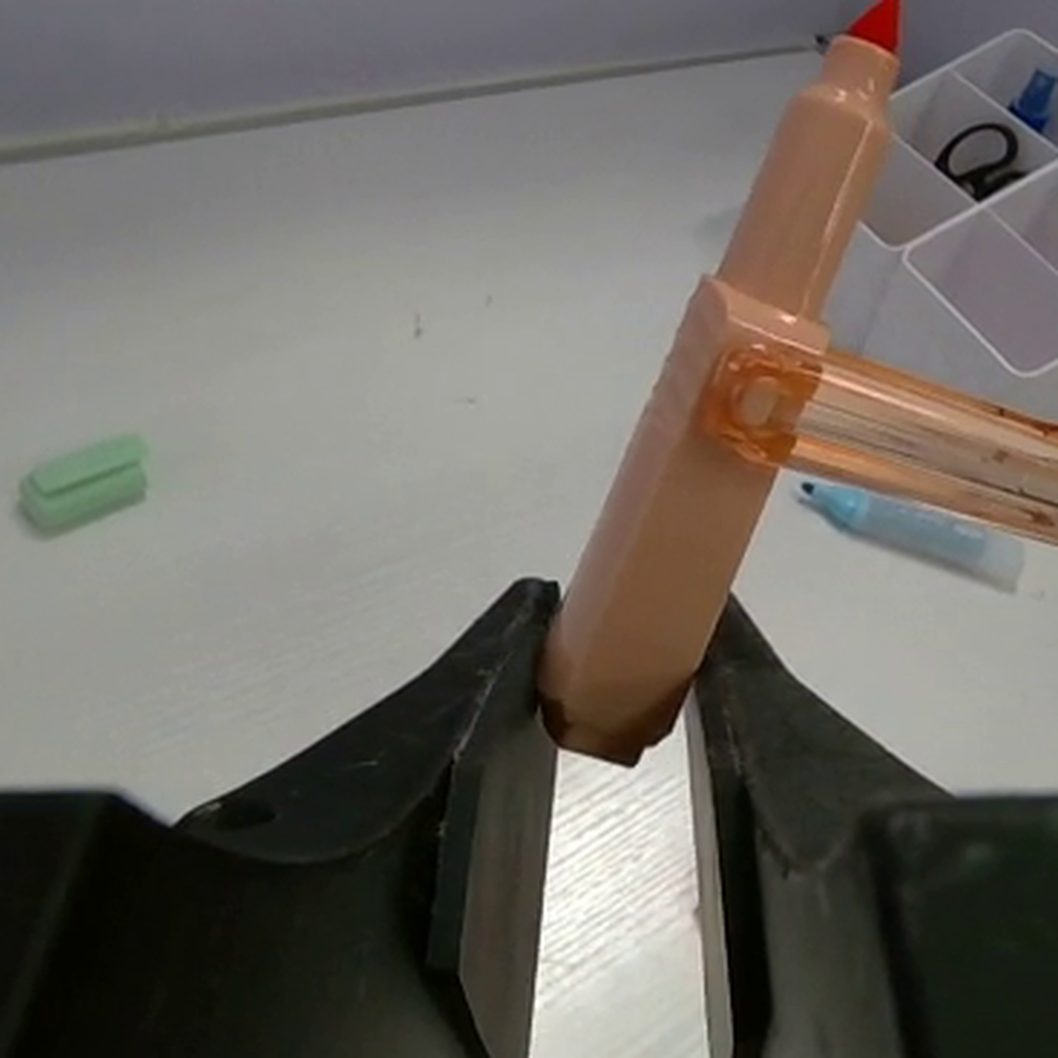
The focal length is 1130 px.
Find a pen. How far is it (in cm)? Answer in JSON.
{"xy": [924, 539], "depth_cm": 49.7}
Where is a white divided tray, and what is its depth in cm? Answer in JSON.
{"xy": [993, 294], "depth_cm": 54.6}
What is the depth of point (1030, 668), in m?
0.47
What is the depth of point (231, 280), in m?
0.53
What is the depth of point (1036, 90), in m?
0.59
